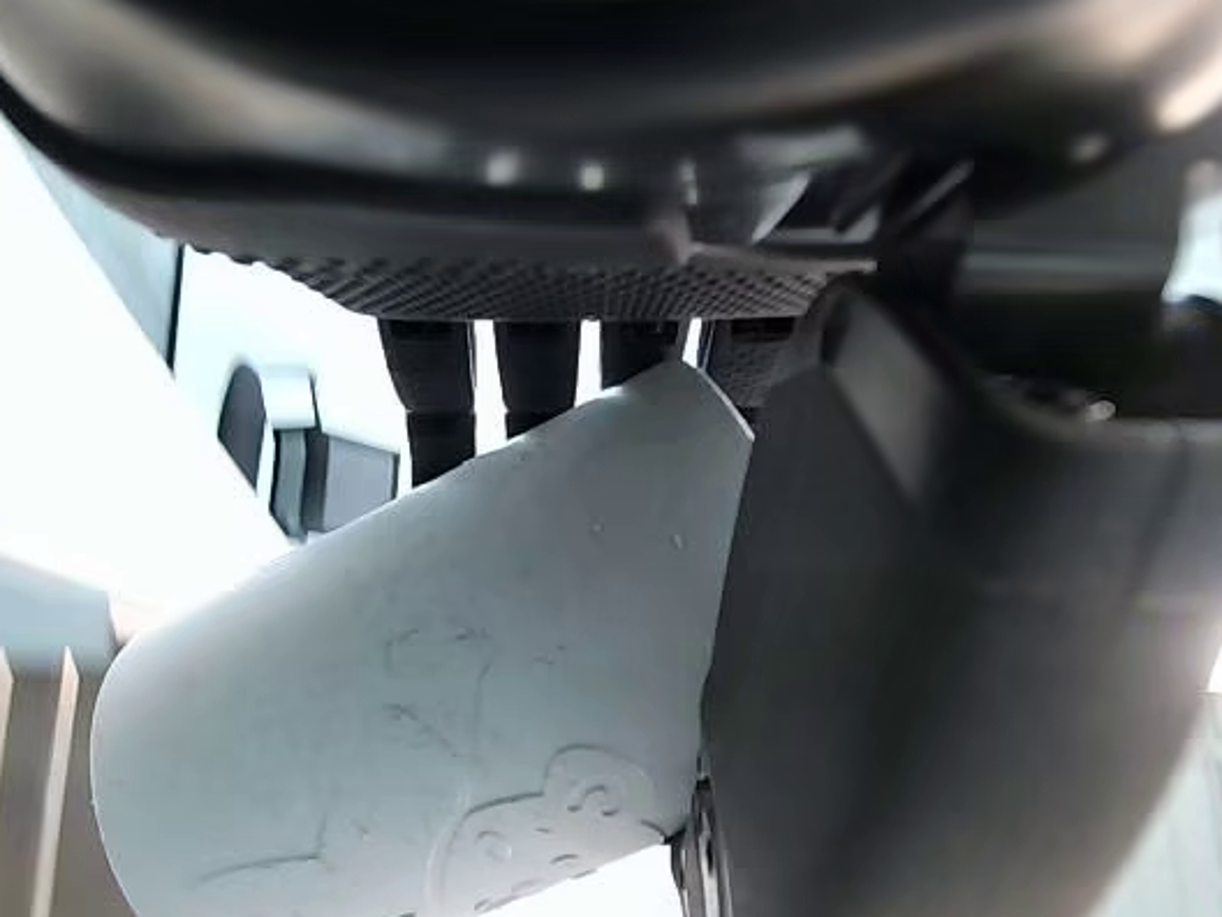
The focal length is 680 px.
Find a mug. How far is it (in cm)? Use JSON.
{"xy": [415, 709], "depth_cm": 8.1}
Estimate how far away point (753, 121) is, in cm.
4.5
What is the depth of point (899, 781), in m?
0.050
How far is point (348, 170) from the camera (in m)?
0.051
